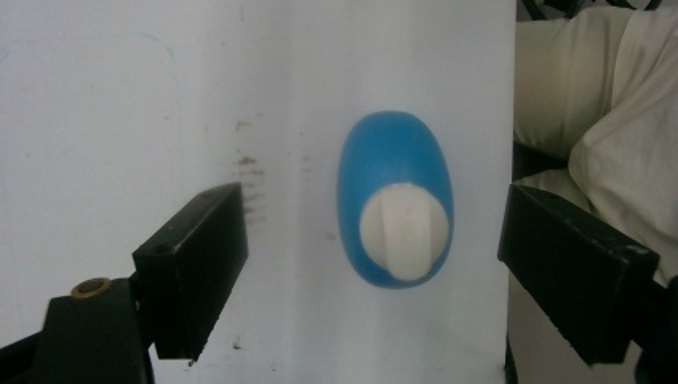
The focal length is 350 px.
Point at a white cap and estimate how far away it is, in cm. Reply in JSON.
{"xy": [403, 218], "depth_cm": 12.0}
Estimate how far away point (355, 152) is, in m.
0.16
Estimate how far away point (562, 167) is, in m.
0.48
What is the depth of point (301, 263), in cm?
32.3
